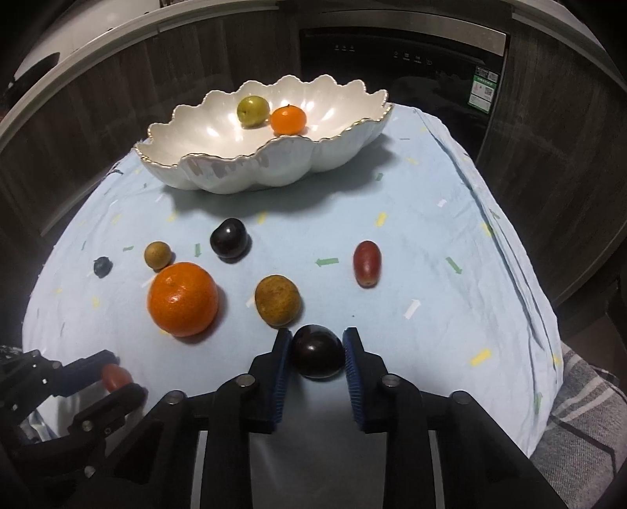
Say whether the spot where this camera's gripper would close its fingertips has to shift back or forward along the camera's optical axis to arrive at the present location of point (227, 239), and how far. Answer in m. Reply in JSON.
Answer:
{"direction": "forward", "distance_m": 0.024}

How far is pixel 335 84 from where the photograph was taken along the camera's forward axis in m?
0.266

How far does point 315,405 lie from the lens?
10.7 cm

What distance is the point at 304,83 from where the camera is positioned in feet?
0.941

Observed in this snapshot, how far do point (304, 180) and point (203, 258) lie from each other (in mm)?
116

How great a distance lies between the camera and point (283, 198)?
0.663 feet

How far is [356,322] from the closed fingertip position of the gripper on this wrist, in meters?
0.023

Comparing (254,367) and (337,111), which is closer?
(254,367)

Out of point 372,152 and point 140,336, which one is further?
point 372,152

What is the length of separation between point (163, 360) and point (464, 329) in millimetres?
185

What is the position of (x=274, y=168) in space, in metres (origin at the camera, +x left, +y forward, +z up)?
(0.030, 0.155, 0.070)

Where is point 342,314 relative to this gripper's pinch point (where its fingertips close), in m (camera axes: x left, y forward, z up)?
(-0.013, 0.007, 0.011)

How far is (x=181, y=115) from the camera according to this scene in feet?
0.801

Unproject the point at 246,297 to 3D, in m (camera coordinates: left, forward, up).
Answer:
(0.044, 0.146, -0.017)

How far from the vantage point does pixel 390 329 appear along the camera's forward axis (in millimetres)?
129

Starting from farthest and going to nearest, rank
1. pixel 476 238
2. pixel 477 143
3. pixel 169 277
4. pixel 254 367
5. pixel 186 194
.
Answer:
pixel 477 143, pixel 186 194, pixel 476 238, pixel 169 277, pixel 254 367

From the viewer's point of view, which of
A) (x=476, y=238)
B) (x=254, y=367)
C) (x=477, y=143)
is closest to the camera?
(x=254, y=367)

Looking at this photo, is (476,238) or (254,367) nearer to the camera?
(254,367)

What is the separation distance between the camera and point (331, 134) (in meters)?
0.263

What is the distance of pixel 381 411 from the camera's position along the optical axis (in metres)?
0.068

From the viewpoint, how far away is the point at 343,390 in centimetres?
11.1

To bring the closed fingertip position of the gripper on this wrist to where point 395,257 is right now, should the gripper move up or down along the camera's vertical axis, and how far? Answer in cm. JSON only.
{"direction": "up", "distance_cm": 4.5}

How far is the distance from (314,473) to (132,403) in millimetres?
110

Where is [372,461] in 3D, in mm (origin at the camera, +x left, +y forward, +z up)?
(-27, 87, -92)

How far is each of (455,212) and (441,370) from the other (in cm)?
13.6

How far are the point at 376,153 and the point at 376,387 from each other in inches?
9.60

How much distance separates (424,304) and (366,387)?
0.078m
